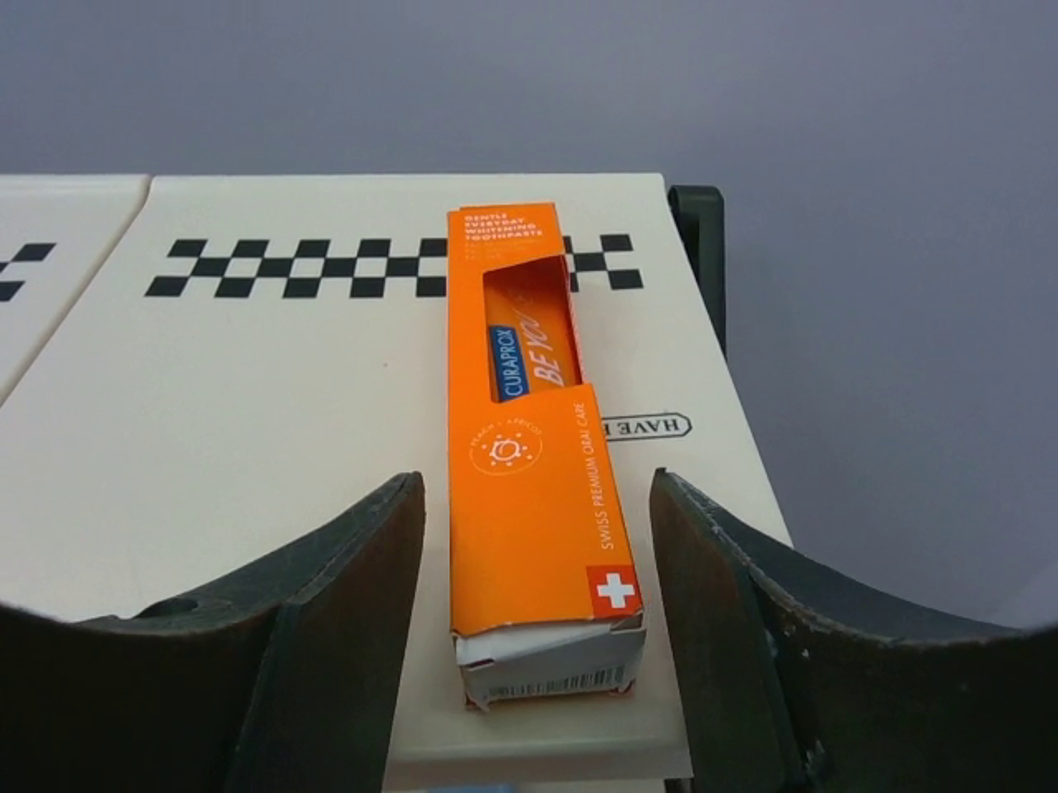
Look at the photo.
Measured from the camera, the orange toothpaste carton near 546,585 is 11.9 cm away.
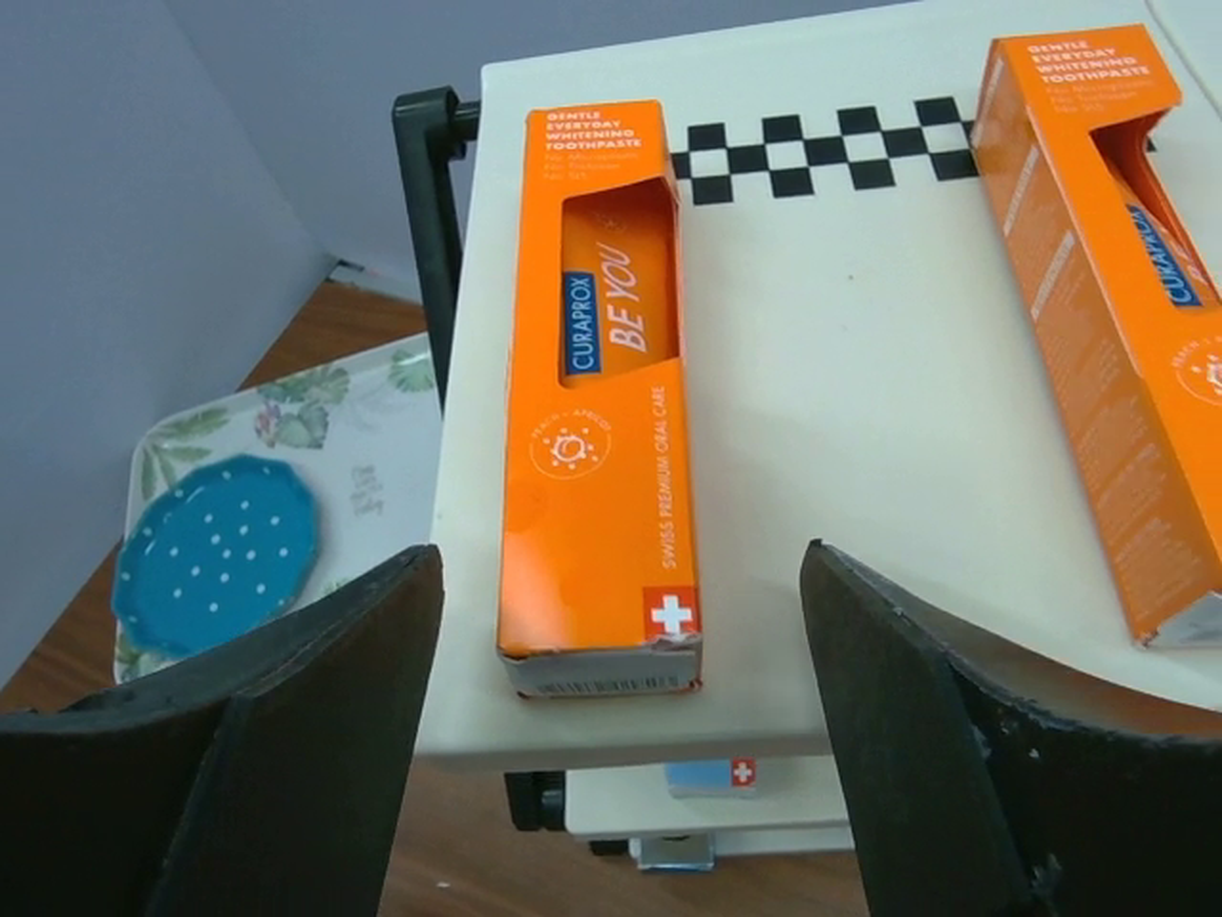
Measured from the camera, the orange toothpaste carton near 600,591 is 13.4 cm away.
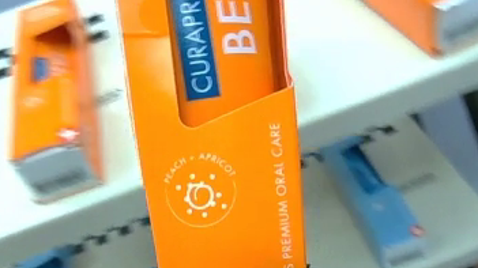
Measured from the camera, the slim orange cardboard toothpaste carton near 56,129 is 26.1 cm away.
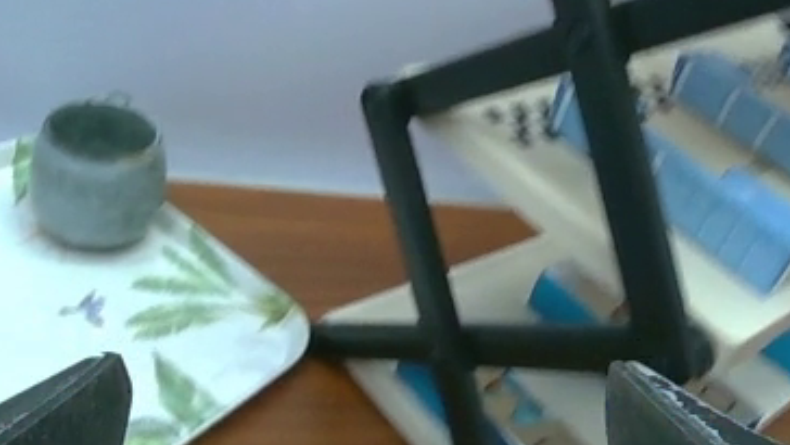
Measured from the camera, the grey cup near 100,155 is 59.2 cm away.
